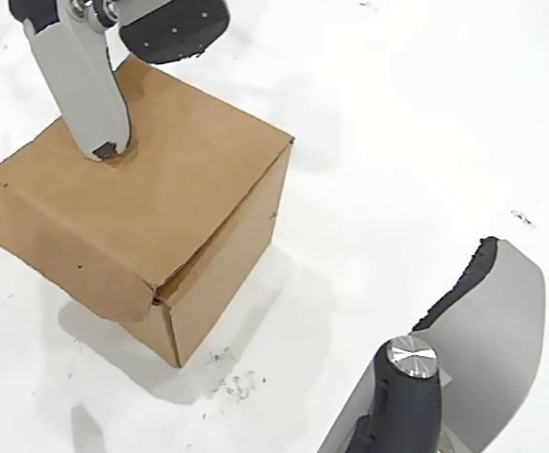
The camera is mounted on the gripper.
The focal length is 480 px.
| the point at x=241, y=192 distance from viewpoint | 16.7 cm. |
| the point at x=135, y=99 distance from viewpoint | 18.2 cm. |
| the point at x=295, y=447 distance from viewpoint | 20.4 cm. |
